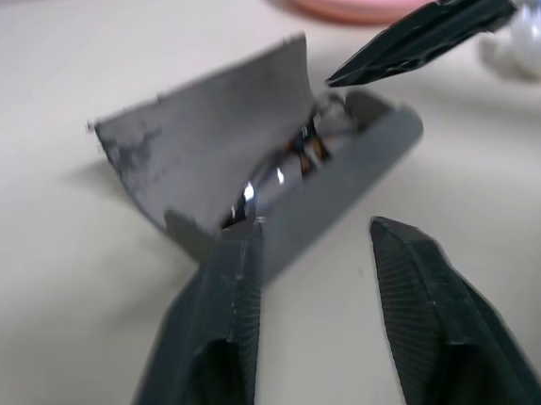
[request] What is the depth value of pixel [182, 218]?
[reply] About 6.6 inches
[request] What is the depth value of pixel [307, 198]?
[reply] About 6.8 inches
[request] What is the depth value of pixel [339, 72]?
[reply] About 6.4 inches
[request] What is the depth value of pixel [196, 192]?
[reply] About 8.2 inches
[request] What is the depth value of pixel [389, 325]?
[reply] About 3.4 inches
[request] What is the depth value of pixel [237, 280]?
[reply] About 2.7 inches
